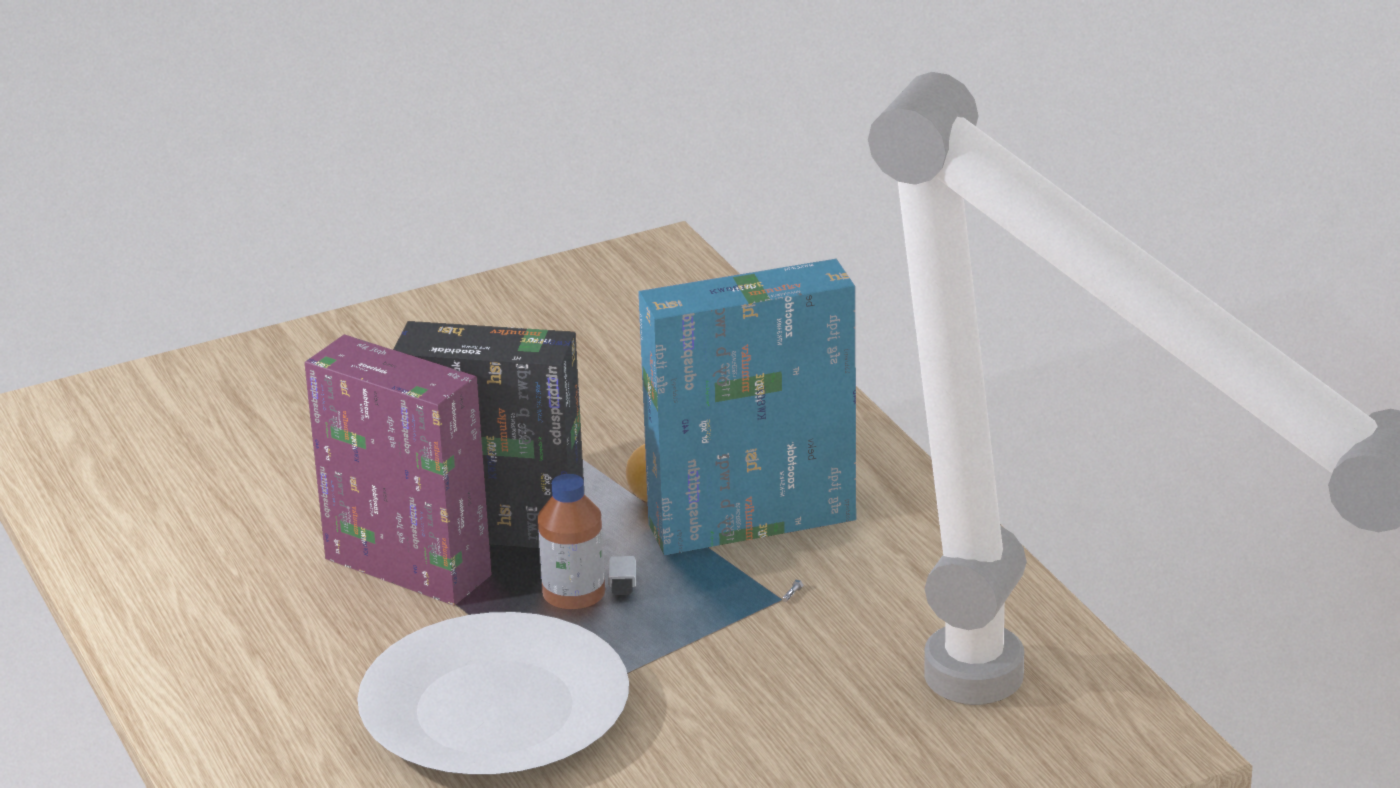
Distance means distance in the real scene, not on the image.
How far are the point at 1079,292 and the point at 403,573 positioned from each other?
78.88 inches

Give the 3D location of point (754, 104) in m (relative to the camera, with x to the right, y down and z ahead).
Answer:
(0.092, -0.489, 5.454)

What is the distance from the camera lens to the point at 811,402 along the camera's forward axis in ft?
10.15

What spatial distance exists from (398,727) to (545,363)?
38.1cm

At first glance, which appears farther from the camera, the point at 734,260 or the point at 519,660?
the point at 734,260

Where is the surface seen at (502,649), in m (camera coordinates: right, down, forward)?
(-0.183, 0.237, 2.997)

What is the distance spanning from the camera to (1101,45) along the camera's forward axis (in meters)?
5.62

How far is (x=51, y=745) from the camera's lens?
397.9 cm

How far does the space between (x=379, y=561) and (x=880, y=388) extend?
1657 millimetres

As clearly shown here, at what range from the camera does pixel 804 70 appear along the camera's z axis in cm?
556.2

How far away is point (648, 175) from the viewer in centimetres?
524.2

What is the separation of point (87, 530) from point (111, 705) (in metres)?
0.30

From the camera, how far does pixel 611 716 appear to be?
9.457 feet

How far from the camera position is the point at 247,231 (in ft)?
16.78

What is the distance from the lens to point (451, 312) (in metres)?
3.56

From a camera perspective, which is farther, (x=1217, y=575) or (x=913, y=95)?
(x=1217, y=575)

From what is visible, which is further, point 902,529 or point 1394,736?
point 1394,736
